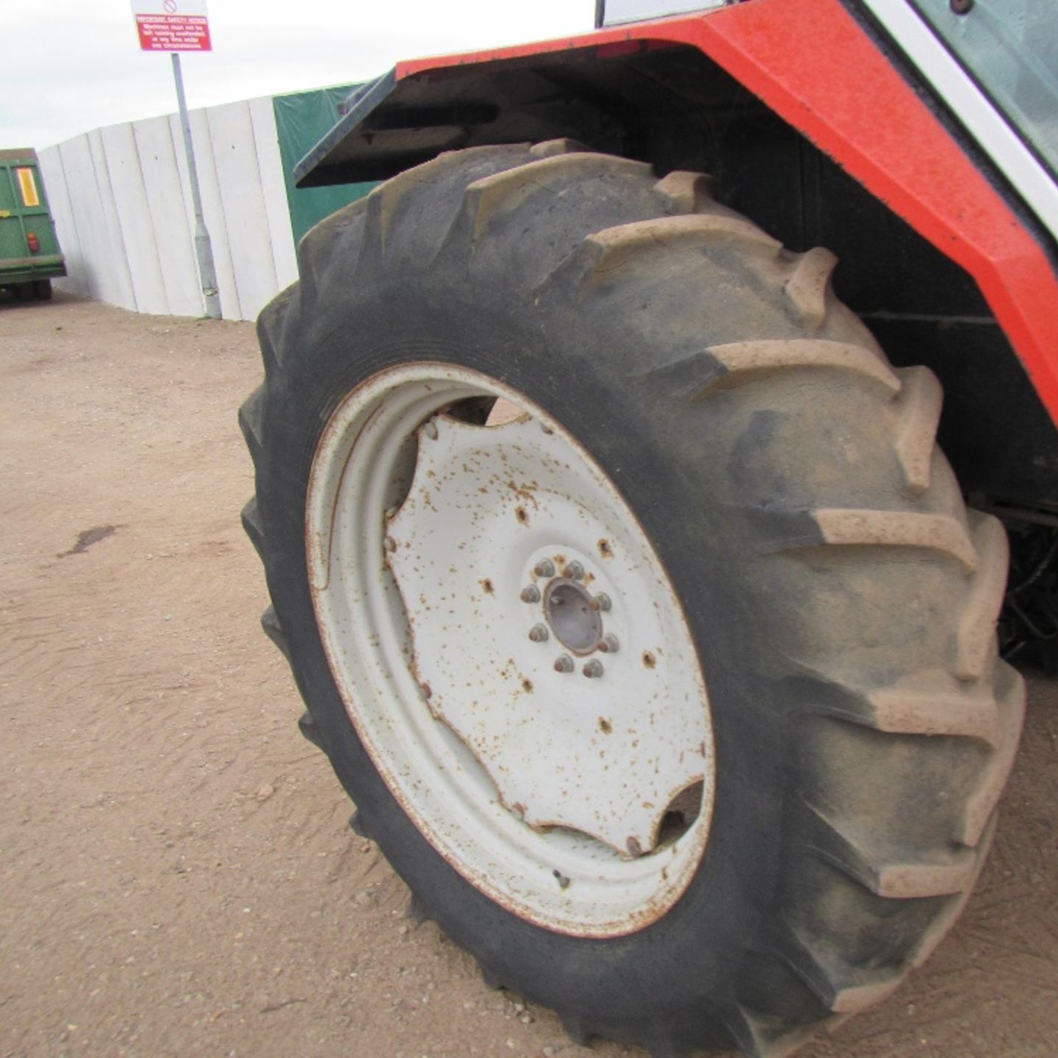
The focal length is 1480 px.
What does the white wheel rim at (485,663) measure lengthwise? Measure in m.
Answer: Approximately 0.99 m.
